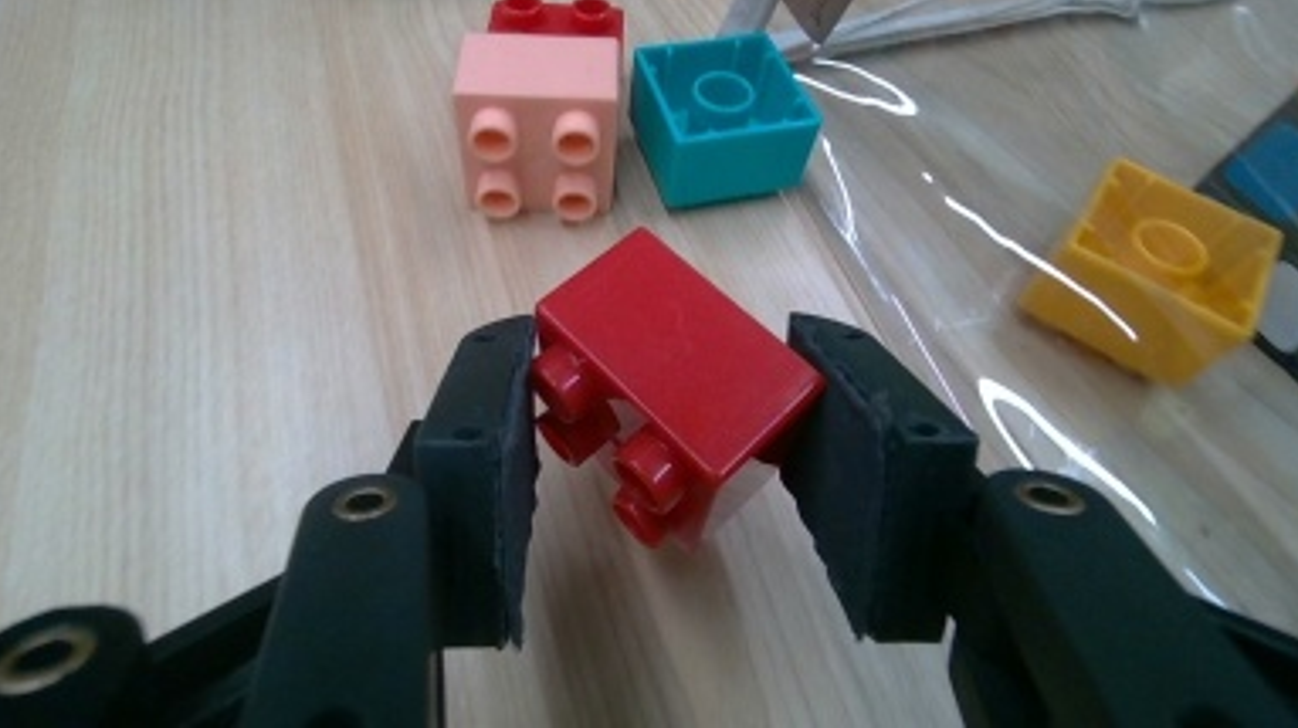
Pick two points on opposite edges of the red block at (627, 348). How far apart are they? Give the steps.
Physical span ≈ 2.7 cm
Opposite edges: (567, 282), (741, 471)
Span in the image = √((741 − 567)² + (471 − 282)²) = 257 px
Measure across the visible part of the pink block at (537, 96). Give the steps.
Physical span ≈ 3.5 cm
Opposite edges: (537, 35), (537, 208)
Span in the image = 208 − 35 = 173 px
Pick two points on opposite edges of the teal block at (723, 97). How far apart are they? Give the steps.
Physical span ≈ 3.7 cm
Opposite edges: (714, 38), (739, 198)
Span in the image = √((739 − 714)² + (198 − 38)²) = 162 px
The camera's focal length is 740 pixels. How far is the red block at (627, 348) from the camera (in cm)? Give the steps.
Depth = focal length × physical span ÷ span in the image = 740 × 2.7 ÷ 257 = 7.8 cm
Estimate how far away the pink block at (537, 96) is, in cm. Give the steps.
Depth = focal length × physical span ÷ span in the image = 740 × 3.5 ÷ 173 = 15.0 cm
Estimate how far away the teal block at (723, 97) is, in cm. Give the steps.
Depth = focal length × physical span ÷ span in the image = 740 × 3.7 ÷ 162 = 16.9 cm
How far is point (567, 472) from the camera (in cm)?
12.5
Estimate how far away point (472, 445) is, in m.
0.07
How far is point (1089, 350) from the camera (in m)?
0.15
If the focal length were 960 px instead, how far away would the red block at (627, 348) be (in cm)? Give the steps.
Depth = focal length × physical span ÷ span in the image = 960 × 2.7 ÷ 257 = 10.1 cm
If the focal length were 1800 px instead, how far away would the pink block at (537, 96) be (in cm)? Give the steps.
Depth = focal length × physical span ÷ span in the image = 1800 × 3.5 ÷ 173 = 36.4 cm
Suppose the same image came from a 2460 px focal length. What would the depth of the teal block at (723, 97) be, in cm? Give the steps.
Depth = focal length × physical span ÷ span in the image = 2460 × 3.7 ÷ 162 = 56.2 cm
